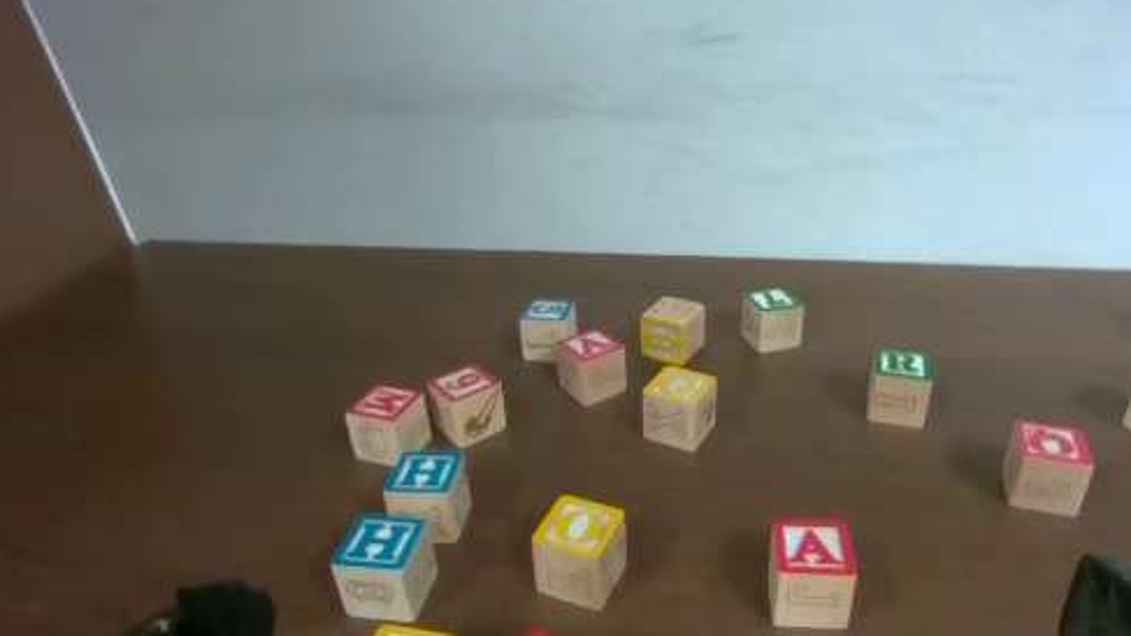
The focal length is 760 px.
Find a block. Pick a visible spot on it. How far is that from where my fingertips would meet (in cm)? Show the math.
Where the fingertips would meet: pixel (638, 616), depth ≈ 9.5 cm
Block: pixel (811, 551), depth ≈ 29.6 cm
Ahead = object depth - fingertip depth = 29.6 - 9.5 = 20.1 cm
Right of the fingertips ≈ 6.6 cm
Down from the fingertips ≈ 4.5 cm
Straight-line distance = √(ahead² + right² + down²) = √(20.1² + 6.6² + 4.5²) = 21.6 cm
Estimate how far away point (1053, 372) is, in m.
0.460
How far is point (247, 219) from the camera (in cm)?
65.9
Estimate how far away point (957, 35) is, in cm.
51.8
